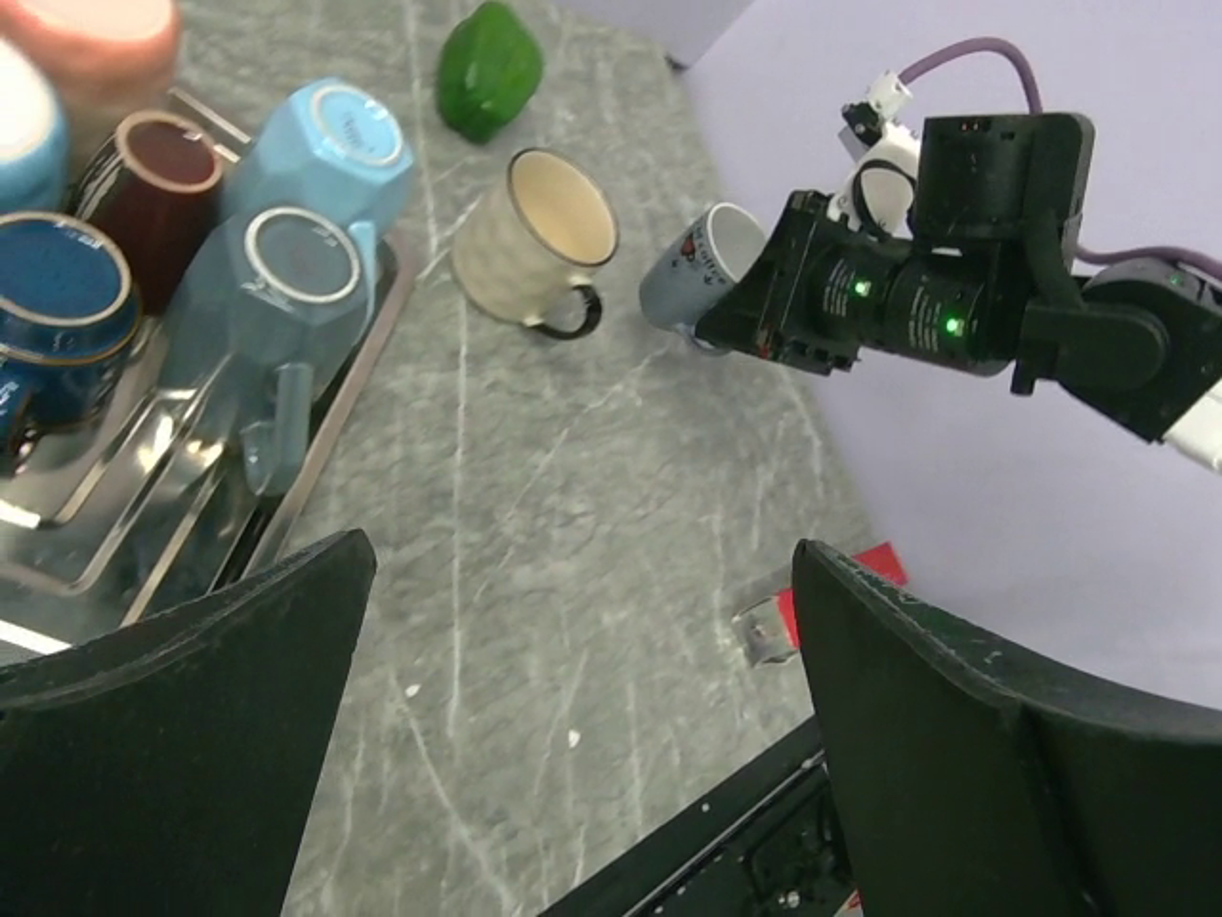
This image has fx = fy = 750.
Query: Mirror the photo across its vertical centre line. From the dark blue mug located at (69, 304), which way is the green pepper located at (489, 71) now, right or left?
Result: Left.
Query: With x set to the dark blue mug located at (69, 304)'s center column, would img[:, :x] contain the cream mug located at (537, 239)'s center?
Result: No.
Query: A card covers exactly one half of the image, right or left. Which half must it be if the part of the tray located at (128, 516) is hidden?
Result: Left.
